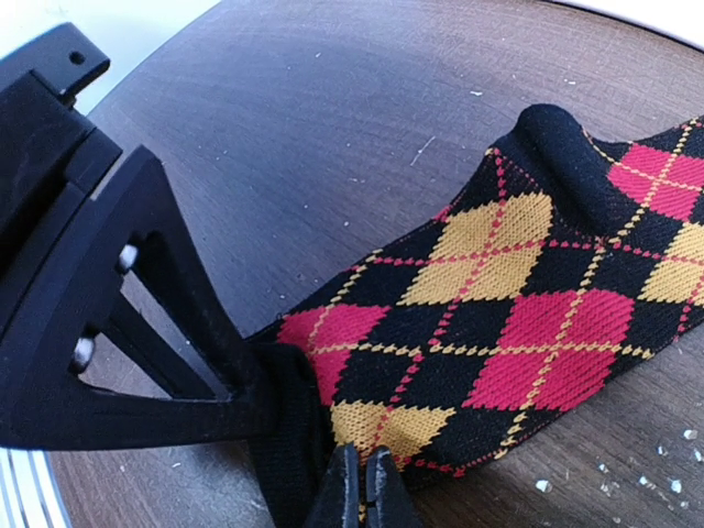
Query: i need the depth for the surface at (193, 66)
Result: 0.301 metres.
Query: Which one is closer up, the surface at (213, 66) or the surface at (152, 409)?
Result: The surface at (152, 409).
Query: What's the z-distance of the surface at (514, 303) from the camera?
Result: 0.097 metres.
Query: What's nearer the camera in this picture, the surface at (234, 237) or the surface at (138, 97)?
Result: The surface at (234, 237).
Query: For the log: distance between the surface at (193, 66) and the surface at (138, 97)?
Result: 0.079 metres.
